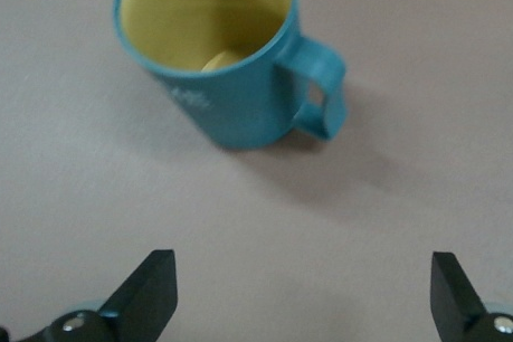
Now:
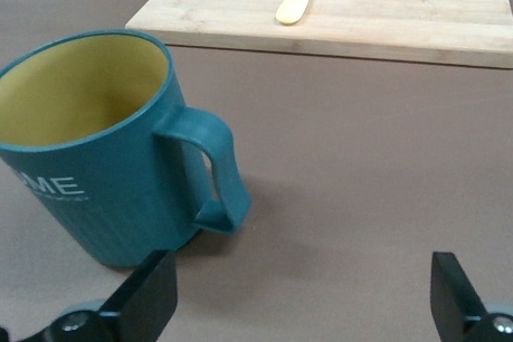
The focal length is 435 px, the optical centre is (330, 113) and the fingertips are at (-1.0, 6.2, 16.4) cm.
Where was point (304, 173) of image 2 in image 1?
[397, 85]
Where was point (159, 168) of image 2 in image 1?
[273, 86]
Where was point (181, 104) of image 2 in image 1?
[301, 34]
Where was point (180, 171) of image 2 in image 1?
[289, 87]
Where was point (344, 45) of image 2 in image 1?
out of view
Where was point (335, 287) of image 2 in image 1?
[409, 202]
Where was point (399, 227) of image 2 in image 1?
[478, 159]
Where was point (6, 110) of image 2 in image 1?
[138, 7]
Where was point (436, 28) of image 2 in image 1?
out of view
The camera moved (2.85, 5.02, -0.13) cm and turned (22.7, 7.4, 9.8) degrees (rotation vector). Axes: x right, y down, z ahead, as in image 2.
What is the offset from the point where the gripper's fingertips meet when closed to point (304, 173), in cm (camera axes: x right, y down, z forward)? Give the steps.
Same point in image 1: (397, 85)
Lens distortion: small
Corrected for the turn = (397, 85) rotated by (-22.7, -7.4, -9.8) degrees = (351, 255)
Parallax in y = 255 - 173 = 82 px
Pixels from centre = 255 - 113 = 142 px
Depth = (focal length × move down - pixels from centre × move ahead) / parallax = (435 × 5.02 - 142 × (-0.13)) / 82 = (2183.7 - (-18.46)) / 82 = 2202.16 / 82 = 26.9 cm
Right of the camera = (x - centre x) × depth / focal length = (304 - 330) × 26.9 / 435 = -1.6 cm
Down from the camera = (y - centre y) × depth / focal length = (173 - 113) × 26.9 / 435 = 3.7 cm
Offset = (right, down, depth) - fingertips = (-1.6, 3.7, 26.9) - (-1.0, 6.2, 16.4) = (-0.6, -2.5, 10.5) cm
Between the fingers? no
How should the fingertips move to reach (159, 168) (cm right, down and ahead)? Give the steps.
Same point in image 1: (273, 86)
Lens distortion: small
Corrected for the turn = (273, 86) rotated by (-22.7, -7.4, -9.8) degrees = (220, 282)
Parallax in y = 282 - 168 = 114 px
Pixels from centre = 282 - 113 = 169 px
Depth = (focal length × move down - pixels from centre × move ahead) / parallax = (435 × 5.02 - 169 × (-0.13)) / 114 = (2183.7 - (-21.97)) / 114 = 2205.67 / 114 = 19.3 cm
Right of the camera = (x - centre x) × depth / focal length = (159 - 330) × 19.3 / 435 = -7.6 cm
Down from the camera = (y - centre y) × depth / focal length = (168 - 113) × 19.3 / 435 = 2.4 cm
Offset = (right, down, depth) - fingertips = (-7.6, 2.4, 19.3) - (-1.0, 6.2, 16.4) = (-6.6, -3.8, 2.9) cm
Between the fingers? no
